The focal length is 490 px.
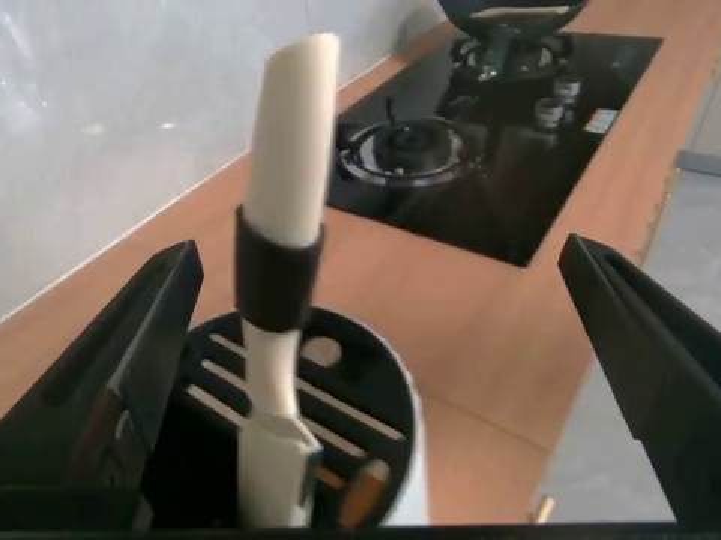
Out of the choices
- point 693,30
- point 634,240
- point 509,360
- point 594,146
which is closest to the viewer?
point 509,360

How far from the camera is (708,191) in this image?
1767mm

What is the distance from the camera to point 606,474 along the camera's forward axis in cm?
111.0

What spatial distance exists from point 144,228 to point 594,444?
3.570 feet

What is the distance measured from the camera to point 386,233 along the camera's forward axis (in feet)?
1.957

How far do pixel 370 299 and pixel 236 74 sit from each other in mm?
421

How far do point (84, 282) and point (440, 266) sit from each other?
417 millimetres

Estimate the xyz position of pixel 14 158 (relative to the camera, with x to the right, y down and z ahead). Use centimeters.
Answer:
(-36.5, -11.8, 50.5)

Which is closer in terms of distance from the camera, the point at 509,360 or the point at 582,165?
the point at 509,360

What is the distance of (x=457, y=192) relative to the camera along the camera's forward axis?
2.107 ft

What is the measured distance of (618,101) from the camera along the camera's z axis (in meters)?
0.789

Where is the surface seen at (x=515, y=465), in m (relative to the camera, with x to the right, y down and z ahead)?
(0.118, 0.149, 0.375)

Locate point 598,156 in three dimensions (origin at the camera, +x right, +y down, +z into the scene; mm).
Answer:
(327, -156, 685)

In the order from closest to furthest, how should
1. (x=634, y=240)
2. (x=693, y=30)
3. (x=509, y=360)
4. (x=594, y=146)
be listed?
(x=509, y=360) → (x=634, y=240) → (x=594, y=146) → (x=693, y=30)

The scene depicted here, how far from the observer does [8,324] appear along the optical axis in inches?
20.97

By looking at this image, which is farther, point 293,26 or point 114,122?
point 293,26

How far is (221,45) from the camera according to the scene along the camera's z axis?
2.225 ft

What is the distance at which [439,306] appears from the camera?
502 mm

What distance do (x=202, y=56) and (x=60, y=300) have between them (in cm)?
36.5

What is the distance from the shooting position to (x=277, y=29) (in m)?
0.755

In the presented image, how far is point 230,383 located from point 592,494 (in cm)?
112.4

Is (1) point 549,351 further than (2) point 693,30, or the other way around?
(2) point 693,30

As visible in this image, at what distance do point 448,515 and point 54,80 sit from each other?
1.858 feet
